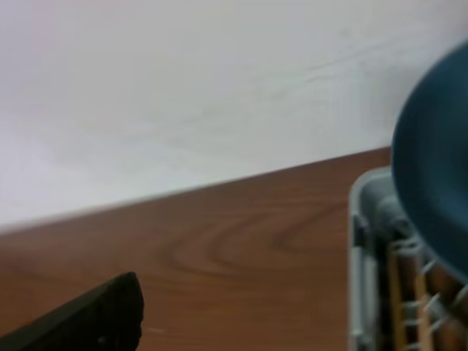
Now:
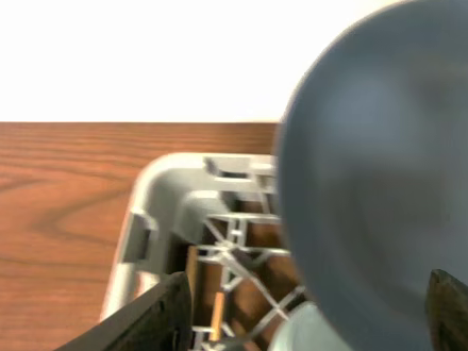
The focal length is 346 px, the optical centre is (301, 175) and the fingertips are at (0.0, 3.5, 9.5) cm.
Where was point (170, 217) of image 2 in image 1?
[373, 219]
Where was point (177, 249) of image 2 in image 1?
[379, 244]
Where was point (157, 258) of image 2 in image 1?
[371, 248]
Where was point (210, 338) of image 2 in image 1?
[419, 310]
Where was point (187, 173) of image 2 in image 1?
[381, 183]
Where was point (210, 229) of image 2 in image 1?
[397, 229]
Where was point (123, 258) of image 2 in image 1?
[354, 243]
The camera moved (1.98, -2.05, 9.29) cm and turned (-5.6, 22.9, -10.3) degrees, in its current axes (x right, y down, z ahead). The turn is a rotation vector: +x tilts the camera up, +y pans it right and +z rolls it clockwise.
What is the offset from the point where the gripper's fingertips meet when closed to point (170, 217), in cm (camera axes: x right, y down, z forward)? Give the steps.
In image 1: (373, 219)
Lens distortion: small
With the camera's turn undone = (373, 219) rotated by (5.6, -22.9, 10.3) degrees = (227, 184)
Parallax in x = 227 - 170 = 57 px
Pixels from centre = 227 - 301 = -74 px
Depth = (focal length · move right - pixels from centre · move ahead) / parallax = (346 · 1.98 - (-74) · 9.29) / 57 = (685.08 - (-687.46)) / 57 = 1372.54 / 57 = 24.1 cm
Right of the camera = (x - centre x) · depth / focal length = (170 - 301) · 24.1 / 346 = -9.1 cm
Down from the camera = (y - centre y) · depth / focal length = (217 - 175) · 24.1 / 346 = 2.9 cm
From the fingertips = (right, down, depth) - fingertips = (-9.1, 2.9, 24.1) - (0.0, 3.5, 9.5) = (-9.1, -0.6, 14.6) cm
Would closing now pinch that exact spot? no
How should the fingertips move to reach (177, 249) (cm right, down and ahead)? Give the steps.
In image 1: (379, 244)
Lens distortion: small
With the camera's turn undone = (379, 244) rotated by (5.6, -22.9, 10.3) degrees = (229, 209)
Parallax in x = 229 - 177 = 52 px
Pixels from centre = 229 - 301 = -72 px
Depth = (focal length · move right - pixels from centre · move ahead) / parallax = (346 · 1.98 - (-72) · 9.29) / 52 = (685.08 - (-668.88)) / 52 = 1353.96 / 52 = 26.0 cm
Right of the camera = (x - centre x) · depth / focal length = (177 - 301) · 26.0 / 346 = -9.3 cm
Down from the camera = (y - centre y) · depth / focal length = (249 - 175) · 26.0 / 346 = 5.6 cm
From the fingertips = (right, down, depth) - fingertips = (-9.3, 5.6, 26.0) - (0.0, 3.5, 9.5) = (-9.3, 2.1, 16.5) cm
Would closing now pinch that exact spot? no
